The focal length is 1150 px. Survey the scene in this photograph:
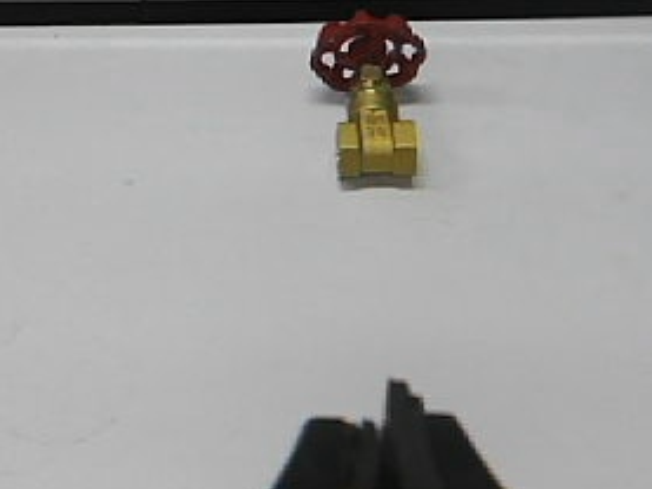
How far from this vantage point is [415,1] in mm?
590

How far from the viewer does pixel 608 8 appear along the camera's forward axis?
591 mm

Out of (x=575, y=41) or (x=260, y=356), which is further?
(x=575, y=41)

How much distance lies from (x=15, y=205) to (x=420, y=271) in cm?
17.1

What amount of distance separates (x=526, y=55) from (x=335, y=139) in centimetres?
11.3

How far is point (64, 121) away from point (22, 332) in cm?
12.5

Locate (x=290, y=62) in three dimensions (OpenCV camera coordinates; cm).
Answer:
(-1.7, -8.8, 55.9)

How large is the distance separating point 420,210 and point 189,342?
0.380 ft

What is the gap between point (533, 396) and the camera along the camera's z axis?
41.7 centimetres

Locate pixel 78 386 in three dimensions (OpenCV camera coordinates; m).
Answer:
(-0.089, 0.051, 0.421)

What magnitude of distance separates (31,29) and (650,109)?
30.3cm

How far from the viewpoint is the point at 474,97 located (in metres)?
0.538

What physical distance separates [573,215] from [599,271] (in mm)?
33

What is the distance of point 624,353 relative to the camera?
0.431m

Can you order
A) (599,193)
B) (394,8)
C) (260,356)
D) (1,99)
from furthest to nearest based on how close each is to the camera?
(394,8)
(1,99)
(599,193)
(260,356)

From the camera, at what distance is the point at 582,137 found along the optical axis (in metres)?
0.517

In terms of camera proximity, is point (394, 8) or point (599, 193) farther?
point (394, 8)

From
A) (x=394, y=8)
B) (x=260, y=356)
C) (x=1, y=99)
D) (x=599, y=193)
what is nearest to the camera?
(x=260, y=356)

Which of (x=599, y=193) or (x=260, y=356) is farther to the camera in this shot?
(x=599, y=193)

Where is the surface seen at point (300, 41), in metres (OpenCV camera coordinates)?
(-0.013, -0.101, 0.569)

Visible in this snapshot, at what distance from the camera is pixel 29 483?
392mm

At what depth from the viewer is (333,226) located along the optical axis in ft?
1.573

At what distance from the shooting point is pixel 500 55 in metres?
0.561
